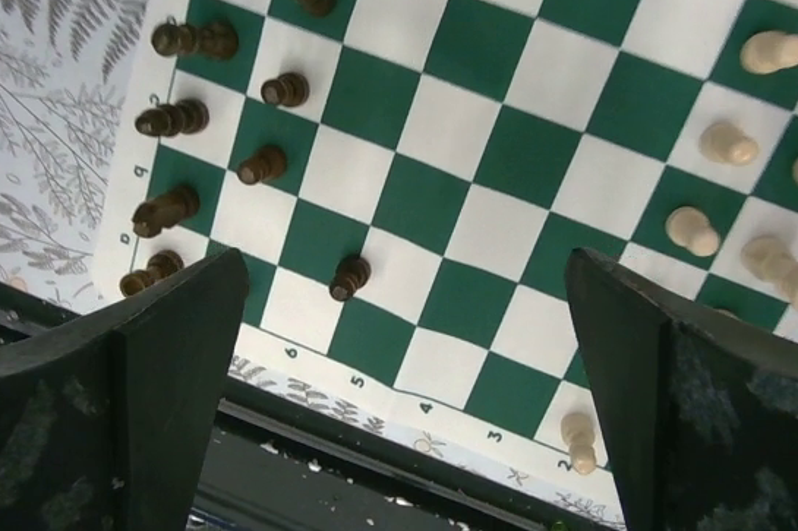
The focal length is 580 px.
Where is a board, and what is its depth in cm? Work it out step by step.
Pixel: (521, 65)
Endpoints: (112, 174), (789, 174)
Apparent span = 789 - 112 = 677 px
Real span ≈ 31.0 cm
Depth = focal length × real span / apparent span = 580 × 31.0 / 677 = 26.6 cm
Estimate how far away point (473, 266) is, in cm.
26.6
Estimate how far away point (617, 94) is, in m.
0.239
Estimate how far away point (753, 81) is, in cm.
23.0
